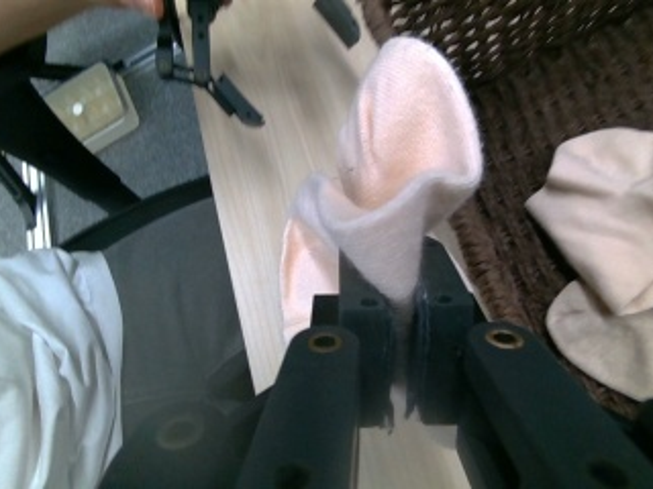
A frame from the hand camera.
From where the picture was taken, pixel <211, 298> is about 43.8 centimetres away.
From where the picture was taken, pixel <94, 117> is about 138.4 centimetres away.
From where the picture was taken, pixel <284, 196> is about 34.1 centimetres away.
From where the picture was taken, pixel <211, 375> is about 44.1 centimetres away.
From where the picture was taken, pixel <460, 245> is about 17.6 centimetres away.
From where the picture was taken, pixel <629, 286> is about 22.1 centimetres away.
